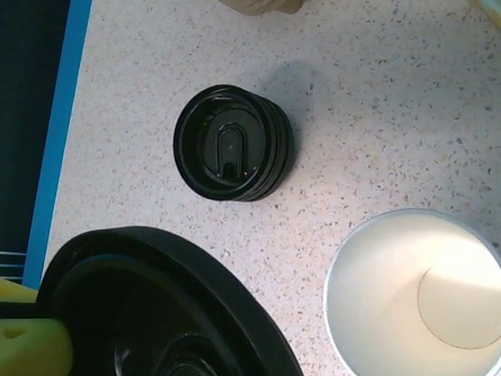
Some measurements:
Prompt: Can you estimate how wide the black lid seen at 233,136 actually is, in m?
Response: The black lid seen at 233,136 is roughly 0.097 m across.

